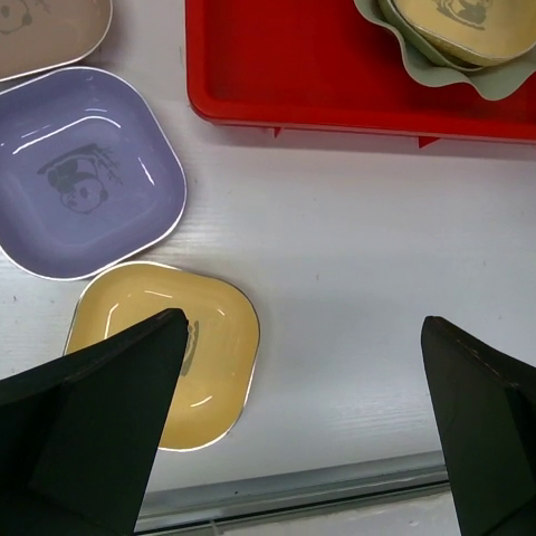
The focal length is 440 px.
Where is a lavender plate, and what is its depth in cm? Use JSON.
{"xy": [75, 179], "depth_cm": 35.2}
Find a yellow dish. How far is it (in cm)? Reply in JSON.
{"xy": [484, 32], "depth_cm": 40.4}
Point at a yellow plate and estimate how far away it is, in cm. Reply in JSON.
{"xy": [132, 290], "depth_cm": 36.0}
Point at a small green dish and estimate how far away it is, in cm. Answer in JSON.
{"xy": [494, 83], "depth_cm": 39.8}
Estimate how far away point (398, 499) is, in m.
0.439
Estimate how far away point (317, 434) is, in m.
0.418
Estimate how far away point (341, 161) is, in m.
0.417
